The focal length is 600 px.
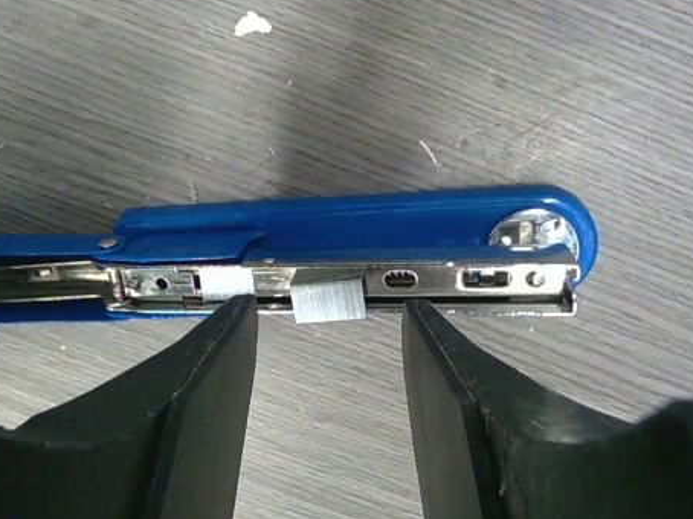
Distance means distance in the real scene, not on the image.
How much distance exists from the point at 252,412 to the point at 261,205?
0.083 m

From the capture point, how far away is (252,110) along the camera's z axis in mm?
182

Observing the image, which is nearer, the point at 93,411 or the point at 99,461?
the point at 99,461

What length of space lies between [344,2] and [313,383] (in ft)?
0.425

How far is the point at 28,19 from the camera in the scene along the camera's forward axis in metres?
0.176

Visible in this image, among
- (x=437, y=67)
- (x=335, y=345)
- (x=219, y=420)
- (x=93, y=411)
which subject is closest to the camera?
(x=93, y=411)

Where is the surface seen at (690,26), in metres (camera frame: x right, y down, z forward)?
(0.096, -0.065, 0.165)

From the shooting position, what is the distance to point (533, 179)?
0.185 meters

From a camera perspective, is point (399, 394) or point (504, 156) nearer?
point (504, 156)

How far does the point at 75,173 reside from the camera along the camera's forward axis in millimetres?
194

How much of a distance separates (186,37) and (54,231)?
8.2 cm

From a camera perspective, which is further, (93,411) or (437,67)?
(437,67)

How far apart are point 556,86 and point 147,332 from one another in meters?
0.159

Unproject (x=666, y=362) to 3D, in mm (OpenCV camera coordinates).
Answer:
(109, 35, 206)

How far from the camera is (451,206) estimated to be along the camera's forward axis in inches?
7.22

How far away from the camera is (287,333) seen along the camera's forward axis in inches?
8.35

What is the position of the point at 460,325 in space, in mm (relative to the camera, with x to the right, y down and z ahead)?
(39, 23, 206)

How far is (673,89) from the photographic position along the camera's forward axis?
0.172 m

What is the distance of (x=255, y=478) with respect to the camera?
23.9 cm

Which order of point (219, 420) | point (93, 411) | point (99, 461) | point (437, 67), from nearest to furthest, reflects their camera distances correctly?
1. point (99, 461)
2. point (93, 411)
3. point (219, 420)
4. point (437, 67)

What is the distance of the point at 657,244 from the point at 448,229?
0.068m

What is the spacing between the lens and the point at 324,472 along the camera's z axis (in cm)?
23.5

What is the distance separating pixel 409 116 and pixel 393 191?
0.078 feet
